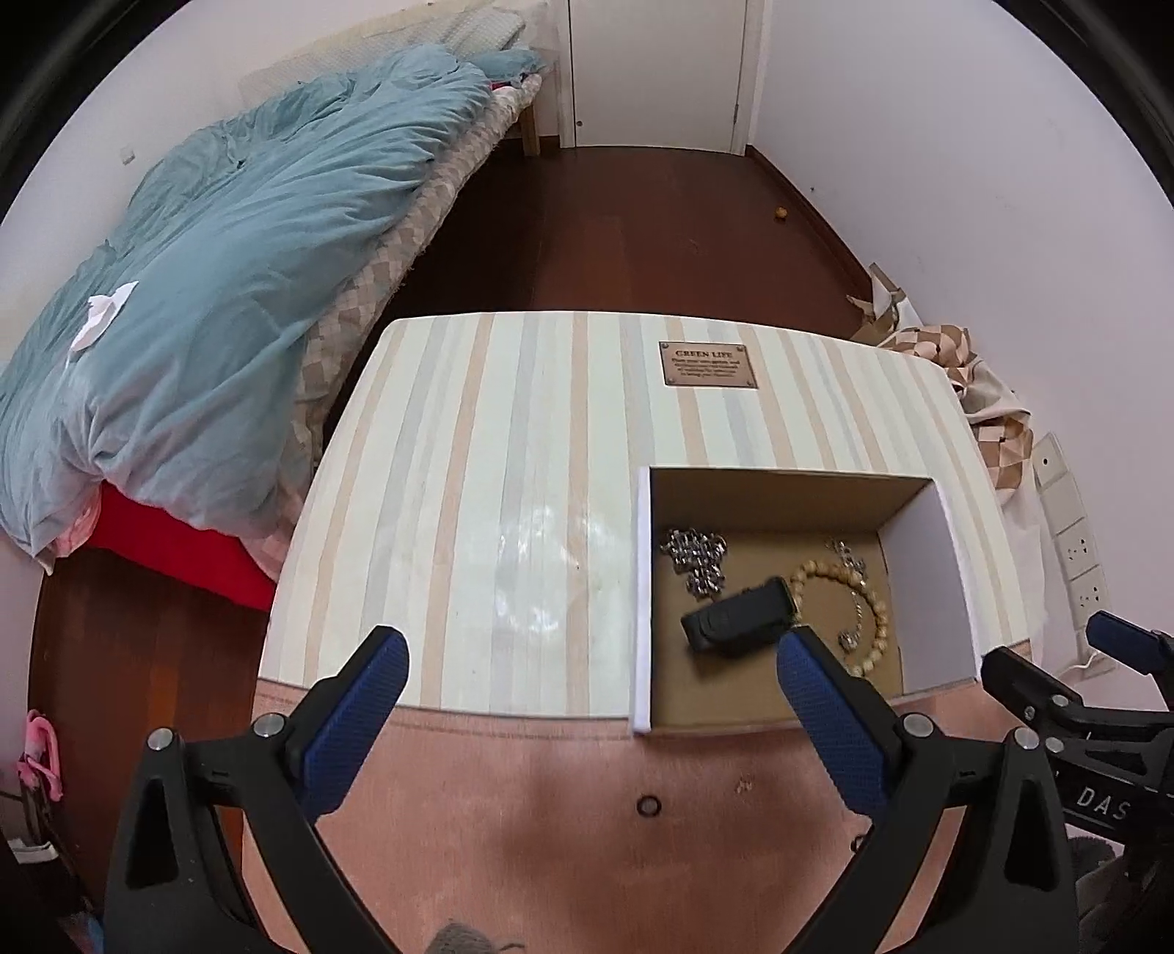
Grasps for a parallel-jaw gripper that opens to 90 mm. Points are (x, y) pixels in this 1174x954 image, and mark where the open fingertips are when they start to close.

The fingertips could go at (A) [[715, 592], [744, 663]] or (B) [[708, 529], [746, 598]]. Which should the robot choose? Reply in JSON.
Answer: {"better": "A", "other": "finger_hits_object"}

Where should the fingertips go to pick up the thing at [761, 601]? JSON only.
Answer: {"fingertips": [[715, 589], [751, 663]]}

